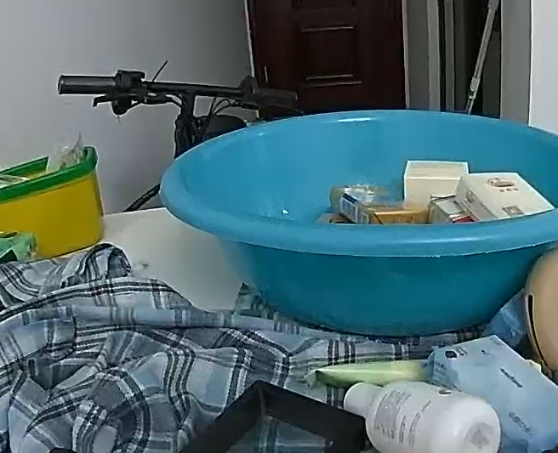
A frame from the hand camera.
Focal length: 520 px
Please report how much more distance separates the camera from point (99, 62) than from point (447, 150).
Depth difference is 87.1 cm.

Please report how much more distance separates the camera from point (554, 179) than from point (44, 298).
Depth difference is 7.3 cm.

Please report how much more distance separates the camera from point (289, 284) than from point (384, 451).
Depth difference is 9.5 cm.

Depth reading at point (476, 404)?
19.6 cm, roughly.

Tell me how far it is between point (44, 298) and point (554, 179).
I'd say 40.8 cm.

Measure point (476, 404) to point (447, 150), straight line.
I'd say 35.8 cm.

